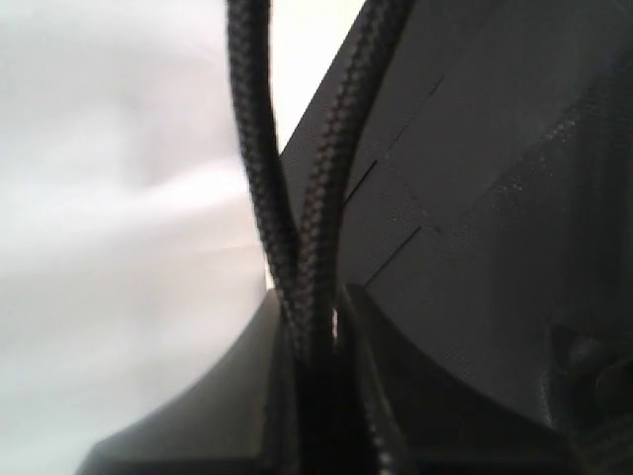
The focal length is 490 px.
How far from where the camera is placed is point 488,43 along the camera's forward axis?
0.562 feet

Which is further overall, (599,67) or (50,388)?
(50,388)

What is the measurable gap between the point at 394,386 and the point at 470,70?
0.460 ft

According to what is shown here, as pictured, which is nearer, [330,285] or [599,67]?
[330,285]

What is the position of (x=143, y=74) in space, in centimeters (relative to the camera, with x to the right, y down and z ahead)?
(-13.0, -10.8, 37.4)

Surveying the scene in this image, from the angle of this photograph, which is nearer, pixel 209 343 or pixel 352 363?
pixel 352 363

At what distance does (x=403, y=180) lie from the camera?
0.705 feet

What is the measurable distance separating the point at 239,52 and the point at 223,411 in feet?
0.193

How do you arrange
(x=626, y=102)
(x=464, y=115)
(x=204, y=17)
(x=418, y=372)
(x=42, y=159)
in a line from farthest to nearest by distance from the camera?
(x=204, y=17), (x=42, y=159), (x=464, y=115), (x=626, y=102), (x=418, y=372)

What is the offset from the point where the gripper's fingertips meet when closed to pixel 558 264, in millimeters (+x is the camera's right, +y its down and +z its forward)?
(78, -16, 40)

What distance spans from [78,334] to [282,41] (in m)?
0.272

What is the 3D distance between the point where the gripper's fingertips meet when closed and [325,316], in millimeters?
29

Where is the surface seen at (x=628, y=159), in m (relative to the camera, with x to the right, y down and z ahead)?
(0.091, -0.016, 0.143)

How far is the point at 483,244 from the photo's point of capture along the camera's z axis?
7.14 inches

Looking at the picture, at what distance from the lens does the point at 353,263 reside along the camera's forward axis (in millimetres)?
242

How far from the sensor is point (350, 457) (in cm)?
9.8

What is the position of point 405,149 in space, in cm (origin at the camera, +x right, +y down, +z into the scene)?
(3.9, -2.9, 21.2)

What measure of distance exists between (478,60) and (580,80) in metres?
0.036

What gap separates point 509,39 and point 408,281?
0.103 meters

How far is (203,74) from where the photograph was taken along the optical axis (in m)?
0.407

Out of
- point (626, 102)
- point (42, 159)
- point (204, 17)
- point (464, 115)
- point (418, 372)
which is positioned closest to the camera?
point (418, 372)

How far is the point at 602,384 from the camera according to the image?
0.486 ft

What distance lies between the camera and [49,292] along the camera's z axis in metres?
0.341

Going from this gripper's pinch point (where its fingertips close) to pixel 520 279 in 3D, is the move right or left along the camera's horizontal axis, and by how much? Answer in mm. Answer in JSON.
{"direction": "right", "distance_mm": 70}

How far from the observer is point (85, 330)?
35.7 cm

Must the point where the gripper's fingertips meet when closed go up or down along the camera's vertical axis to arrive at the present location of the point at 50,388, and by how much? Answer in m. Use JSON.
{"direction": "down", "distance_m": 0.090}

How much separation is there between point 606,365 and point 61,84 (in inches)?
13.86
